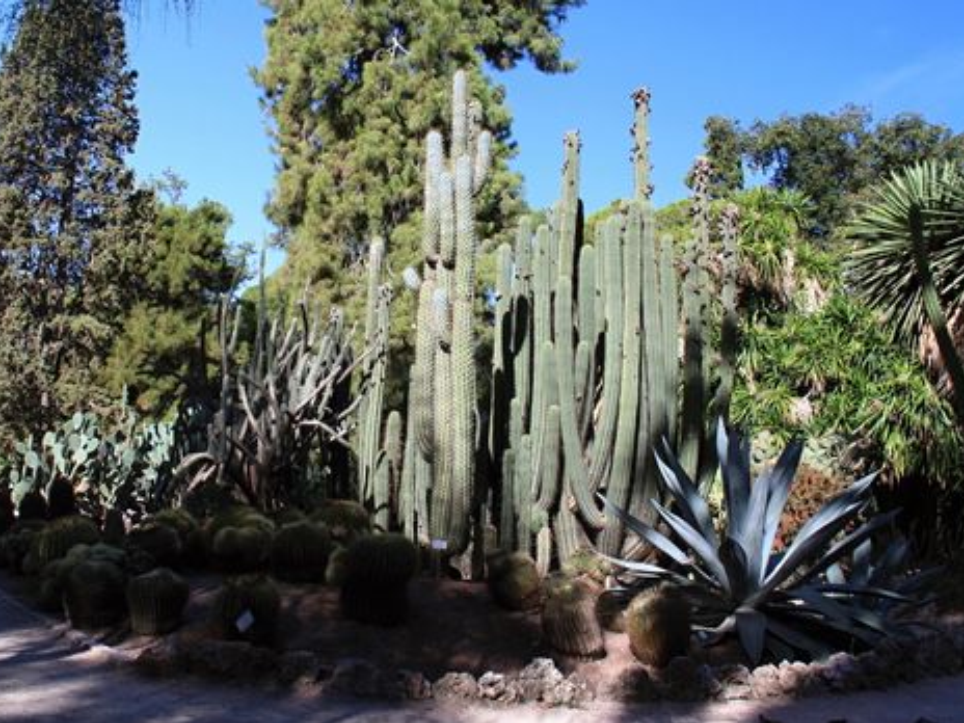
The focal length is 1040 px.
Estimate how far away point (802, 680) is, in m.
6.238
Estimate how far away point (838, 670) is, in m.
6.322
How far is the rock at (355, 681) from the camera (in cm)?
615.2
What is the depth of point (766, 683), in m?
6.184
